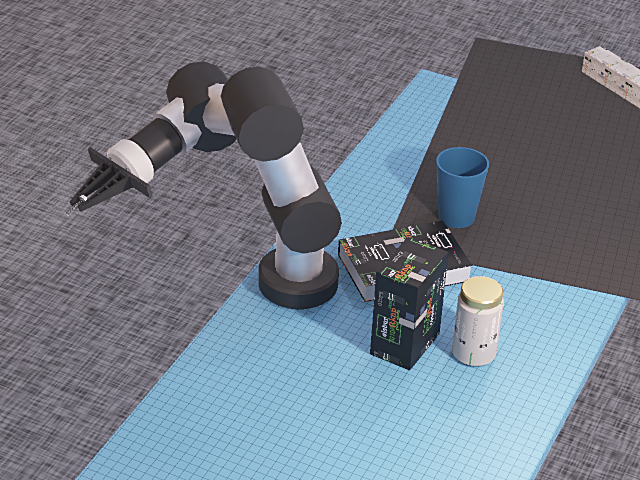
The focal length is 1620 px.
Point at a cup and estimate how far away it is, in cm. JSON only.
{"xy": [460, 185], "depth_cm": 249.1}
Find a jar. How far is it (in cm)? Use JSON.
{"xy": [478, 321], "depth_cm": 224.4}
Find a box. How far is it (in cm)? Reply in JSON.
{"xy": [408, 303], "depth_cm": 221.9}
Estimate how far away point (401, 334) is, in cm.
225.8
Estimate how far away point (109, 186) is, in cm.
223.3
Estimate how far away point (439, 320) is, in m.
2.33
